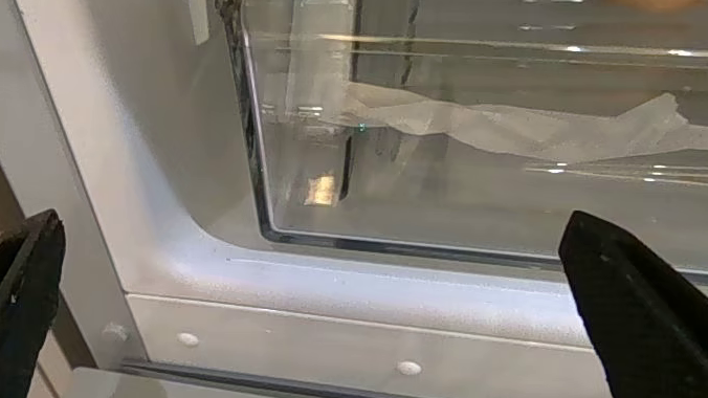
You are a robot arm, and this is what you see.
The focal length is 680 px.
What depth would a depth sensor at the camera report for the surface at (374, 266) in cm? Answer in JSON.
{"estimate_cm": 23.6}
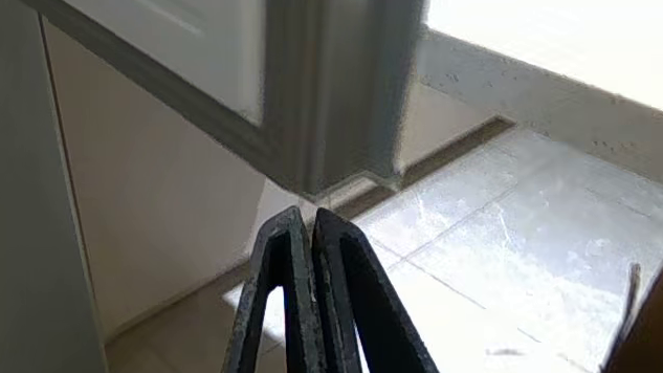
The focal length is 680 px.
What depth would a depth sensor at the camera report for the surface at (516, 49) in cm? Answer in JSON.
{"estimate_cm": 44.3}
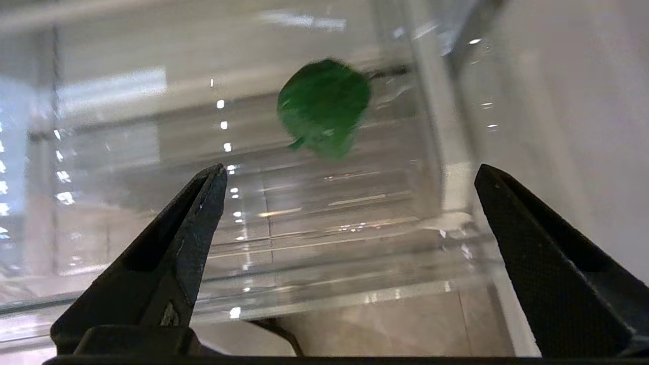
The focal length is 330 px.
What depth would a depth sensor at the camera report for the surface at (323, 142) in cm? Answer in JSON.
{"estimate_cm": 26.0}
